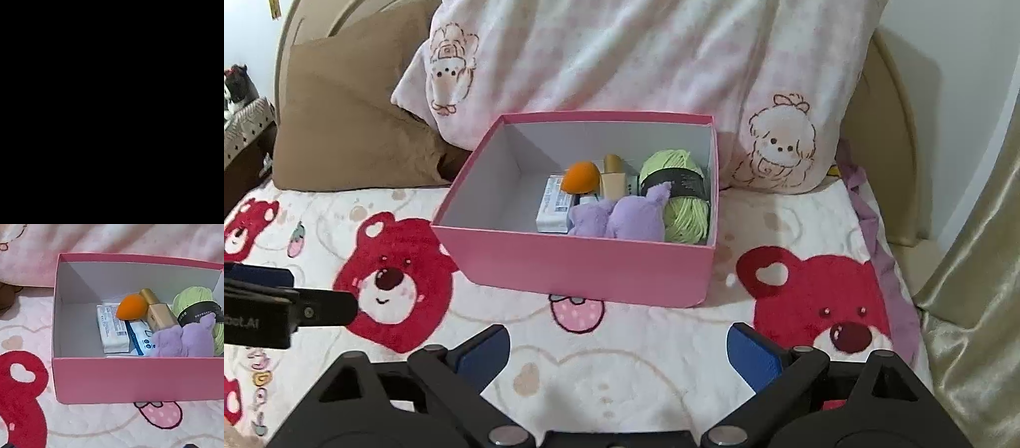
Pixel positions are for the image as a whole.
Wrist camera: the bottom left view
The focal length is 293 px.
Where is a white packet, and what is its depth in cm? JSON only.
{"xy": [111, 329], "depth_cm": 45.2}
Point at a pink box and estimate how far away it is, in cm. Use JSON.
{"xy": [156, 380], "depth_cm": 36.2}
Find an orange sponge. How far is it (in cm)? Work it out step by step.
Pixel: (130, 307)
Edges: (118, 306), (147, 307)
Apparent span = √((147 - 118)² + (307 - 306)²) = 29 px
Physical span ≈ 4.7 cm
Depth = focal length × physical span / apparent span = 293 × 4.7 / 29 = 47.5 cm
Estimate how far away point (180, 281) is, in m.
0.469
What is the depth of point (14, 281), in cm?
46.0
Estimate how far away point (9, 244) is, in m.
0.407
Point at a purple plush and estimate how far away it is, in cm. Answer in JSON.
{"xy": [184, 340], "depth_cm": 39.1}
